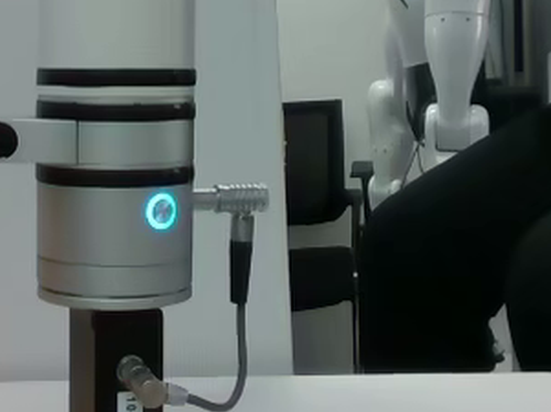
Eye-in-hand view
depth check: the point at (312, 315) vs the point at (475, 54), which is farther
the point at (312, 315)

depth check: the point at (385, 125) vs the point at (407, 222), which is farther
the point at (385, 125)

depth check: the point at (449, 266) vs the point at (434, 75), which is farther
the point at (434, 75)

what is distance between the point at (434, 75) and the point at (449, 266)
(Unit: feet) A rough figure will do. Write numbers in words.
two feet

